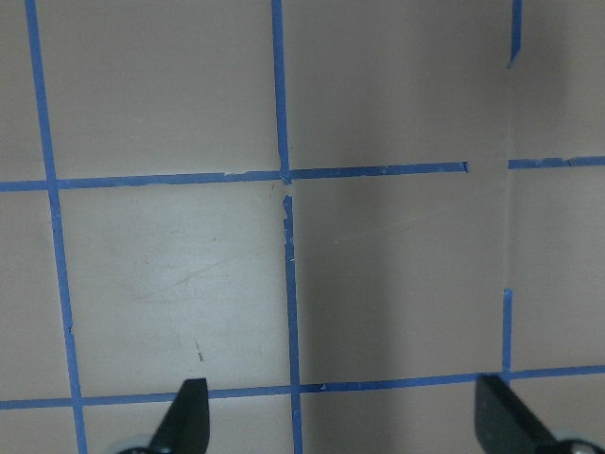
- Say how far the spot at (312,125) is from the spot at (92,158). I need it in centimeters. No need to be exact. Write numbers in words.
- twenty-three centimetres
- How far off is the spot at (332,122) from whoever took this picture (centimeters)? No need to be exact. Write numbers in words.
- forty-five centimetres
- Depth to the spot at (141,246), please. I need it in centimeters. No need to be exact. Write numbers in words.
- forty-six centimetres
